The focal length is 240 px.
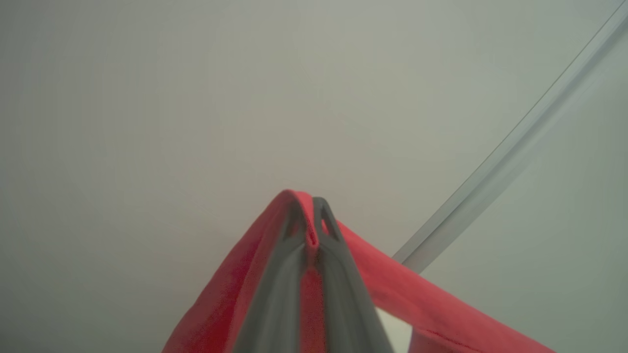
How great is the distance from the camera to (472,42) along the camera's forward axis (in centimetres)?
30.3

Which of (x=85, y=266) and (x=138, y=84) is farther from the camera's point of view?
(x=85, y=266)

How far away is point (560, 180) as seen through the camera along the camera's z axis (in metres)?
0.413

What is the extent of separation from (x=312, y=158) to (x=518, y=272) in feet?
1.609

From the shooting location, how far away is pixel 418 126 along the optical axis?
32.9 centimetres

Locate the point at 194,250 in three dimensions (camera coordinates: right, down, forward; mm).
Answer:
(-159, 85, 315)

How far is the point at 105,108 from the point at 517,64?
0.520 metres

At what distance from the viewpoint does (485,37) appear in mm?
305

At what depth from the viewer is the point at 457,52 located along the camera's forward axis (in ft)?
0.996

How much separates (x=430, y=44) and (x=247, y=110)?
23.8 centimetres

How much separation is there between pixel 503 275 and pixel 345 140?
445 millimetres

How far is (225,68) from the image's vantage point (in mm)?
253

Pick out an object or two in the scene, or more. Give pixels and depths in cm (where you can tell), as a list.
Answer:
- light rail (510, 157): 39.2 cm
- red garment (230, 289)

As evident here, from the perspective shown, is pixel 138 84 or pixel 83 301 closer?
pixel 138 84

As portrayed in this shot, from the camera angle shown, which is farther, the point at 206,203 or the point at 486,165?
the point at 486,165

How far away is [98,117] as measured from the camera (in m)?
0.241

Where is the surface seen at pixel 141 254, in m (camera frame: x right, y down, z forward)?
(-0.221, 0.087, 0.300)

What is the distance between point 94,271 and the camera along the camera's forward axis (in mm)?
293
